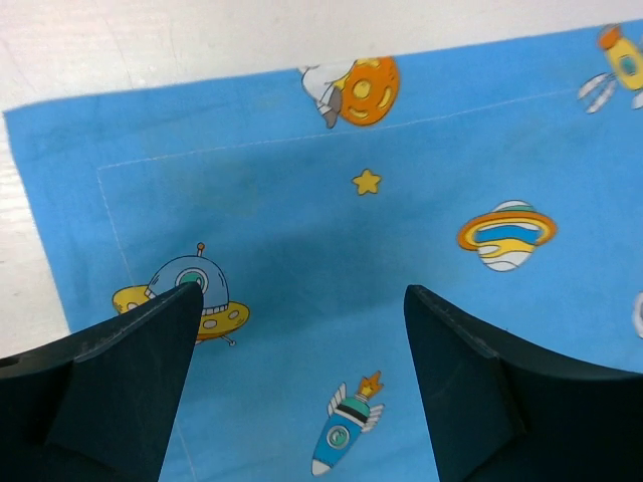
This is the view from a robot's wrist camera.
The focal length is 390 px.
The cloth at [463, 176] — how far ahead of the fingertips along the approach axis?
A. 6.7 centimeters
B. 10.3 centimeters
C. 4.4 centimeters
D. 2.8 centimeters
A.
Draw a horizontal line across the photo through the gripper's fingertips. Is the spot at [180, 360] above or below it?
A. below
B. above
A.
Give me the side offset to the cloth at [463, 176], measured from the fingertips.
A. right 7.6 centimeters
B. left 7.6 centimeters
A.
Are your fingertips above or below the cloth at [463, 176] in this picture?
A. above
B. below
B.
